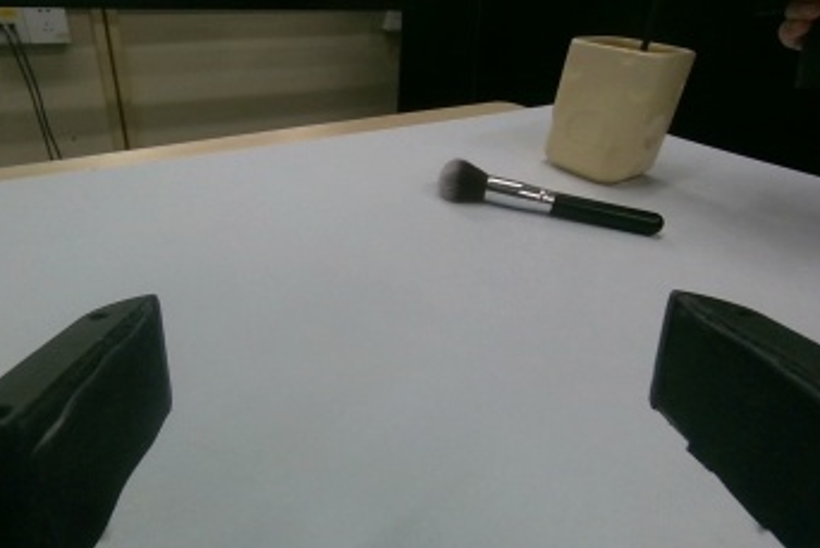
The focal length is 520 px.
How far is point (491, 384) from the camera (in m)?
0.236
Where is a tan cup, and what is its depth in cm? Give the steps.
Location: (625, 82)
Endpoints: (557, 92), (668, 122)
Size in pixels = √((668 - 557)² + (122 - 92)²) = 115 px
True size ≈ 9.6 cm
Depth = focal length · true size / size in pixels = 520 · 9.6 / 115 = 43.4 cm
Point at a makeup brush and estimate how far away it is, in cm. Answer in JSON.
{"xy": [464, 180], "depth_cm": 39.4}
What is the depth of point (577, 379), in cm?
24.2
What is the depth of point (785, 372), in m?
0.066
